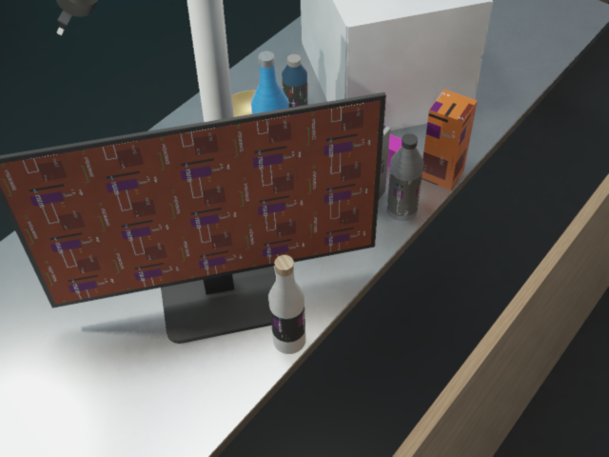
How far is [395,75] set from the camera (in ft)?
5.44

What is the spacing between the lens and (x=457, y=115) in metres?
1.52

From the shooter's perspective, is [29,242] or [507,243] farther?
[507,243]

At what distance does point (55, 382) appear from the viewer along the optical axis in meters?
1.38

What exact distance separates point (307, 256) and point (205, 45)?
43.0cm

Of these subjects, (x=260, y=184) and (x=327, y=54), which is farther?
(x=327, y=54)

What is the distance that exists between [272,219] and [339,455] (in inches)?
33.08

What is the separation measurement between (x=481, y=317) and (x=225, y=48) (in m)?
1.23

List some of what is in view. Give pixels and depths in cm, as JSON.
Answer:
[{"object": "bottle", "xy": [295, 82], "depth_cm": 174.7}]

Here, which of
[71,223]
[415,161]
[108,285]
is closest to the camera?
[71,223]

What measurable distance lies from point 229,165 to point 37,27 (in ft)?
7.31

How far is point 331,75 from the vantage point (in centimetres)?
174.9

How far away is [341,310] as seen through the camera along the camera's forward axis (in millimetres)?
1468

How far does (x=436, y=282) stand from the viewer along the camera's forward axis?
227.5 cm

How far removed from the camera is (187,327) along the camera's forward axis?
4.725ft

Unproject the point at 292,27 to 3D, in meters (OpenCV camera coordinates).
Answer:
(-0.031, -0.523, 2.039)

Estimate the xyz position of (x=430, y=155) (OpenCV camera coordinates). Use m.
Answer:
(0.259, -0.150, 1.616)

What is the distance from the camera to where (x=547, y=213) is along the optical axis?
2.43 meters
